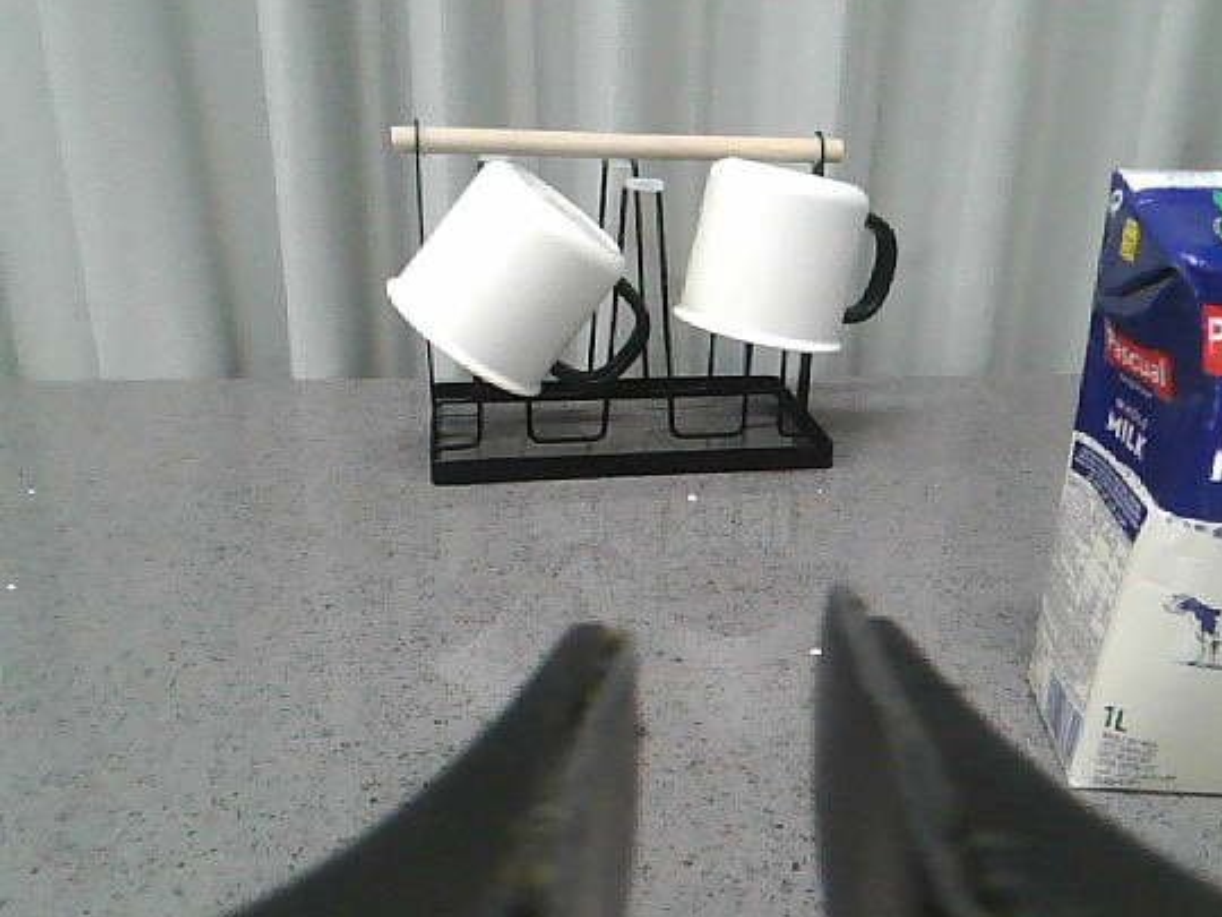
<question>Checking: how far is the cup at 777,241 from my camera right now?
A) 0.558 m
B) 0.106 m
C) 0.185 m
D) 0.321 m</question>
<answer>A)</answer>
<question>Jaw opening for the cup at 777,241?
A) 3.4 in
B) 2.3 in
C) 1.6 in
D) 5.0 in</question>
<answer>A)</answer>
